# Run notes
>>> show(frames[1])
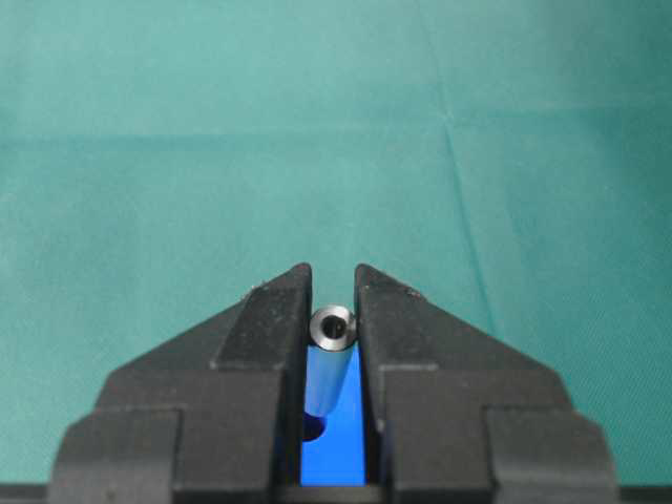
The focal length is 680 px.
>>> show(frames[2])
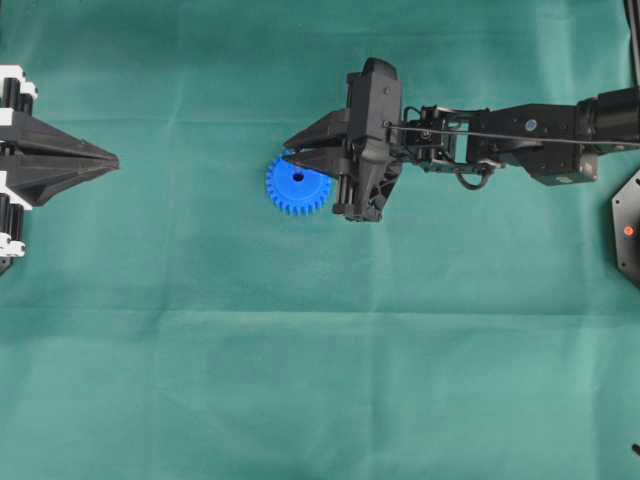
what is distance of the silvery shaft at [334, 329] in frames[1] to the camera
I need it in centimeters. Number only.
14.3
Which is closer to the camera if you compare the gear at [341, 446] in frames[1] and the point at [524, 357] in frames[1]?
point at [524, 357] in frames[1]
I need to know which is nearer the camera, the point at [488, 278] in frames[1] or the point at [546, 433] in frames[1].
point at [546, 433] in frames[1]
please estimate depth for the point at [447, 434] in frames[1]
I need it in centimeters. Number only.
8.1
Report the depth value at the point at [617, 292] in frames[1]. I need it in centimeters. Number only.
29.5
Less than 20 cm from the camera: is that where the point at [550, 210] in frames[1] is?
no
